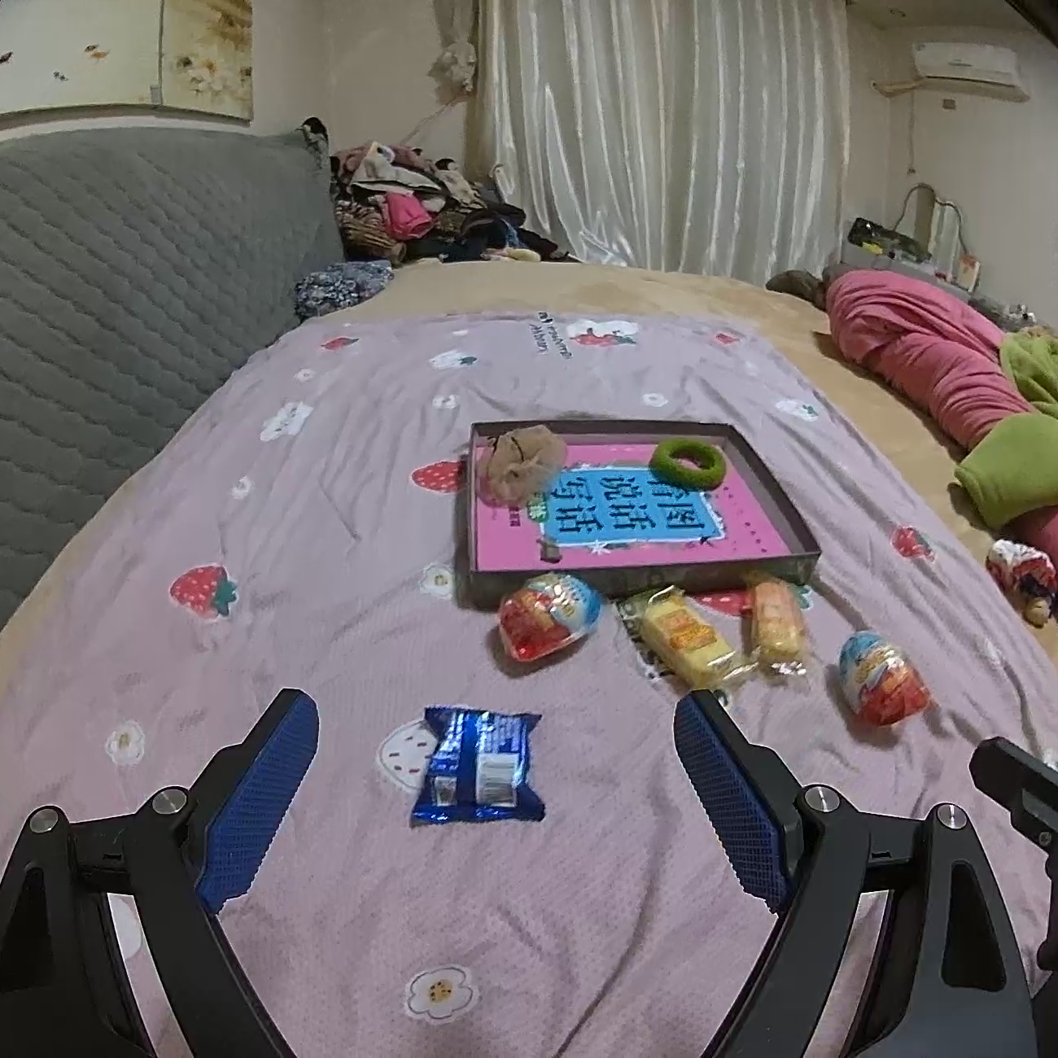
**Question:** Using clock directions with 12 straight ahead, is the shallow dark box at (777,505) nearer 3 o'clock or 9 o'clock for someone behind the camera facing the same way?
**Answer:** 3 o'clock

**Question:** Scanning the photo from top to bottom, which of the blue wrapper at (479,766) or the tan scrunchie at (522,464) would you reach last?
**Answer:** the blue wrapper

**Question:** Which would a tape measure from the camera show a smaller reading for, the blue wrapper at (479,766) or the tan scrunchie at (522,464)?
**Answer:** the blue wrapper

